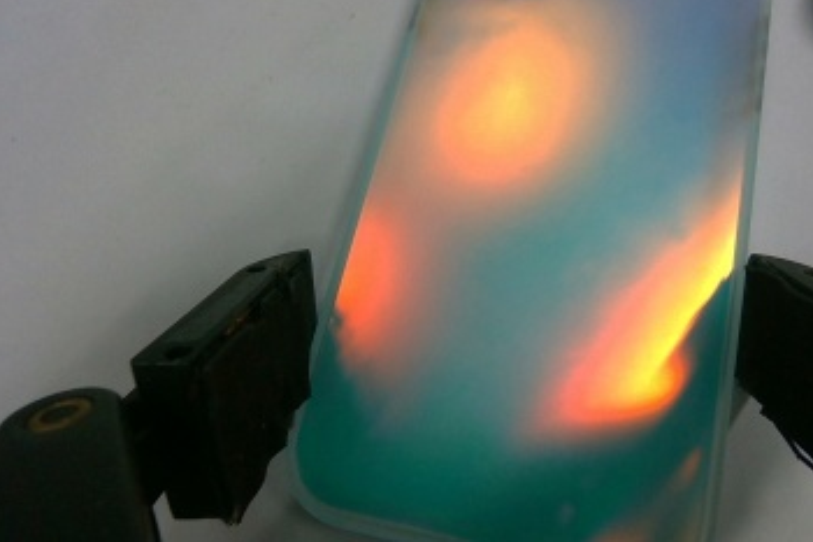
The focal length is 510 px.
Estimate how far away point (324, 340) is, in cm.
9.4
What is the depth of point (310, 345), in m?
0.089
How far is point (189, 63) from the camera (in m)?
0.114
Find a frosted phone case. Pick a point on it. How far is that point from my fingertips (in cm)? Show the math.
Where the fingertips would meet: pixel (524, 293), depth ~ 11.2 cm
Frosted phone case: pixel (514, 419), depth ~ 8.6 cm
Ahead = object depth - fingertip depth = 8.6 - 11.2 = -2.6 cm
Right of the fingertips ~ -0.4 cm
Down from the fingertips ~ 2.0 cm
Straight-line distance = sqrt(ahead**2 + right**2 + down**2) = sqrt((-2.6)**2 + (-0.4)**2 + 2.0**2) = 3.3 cm
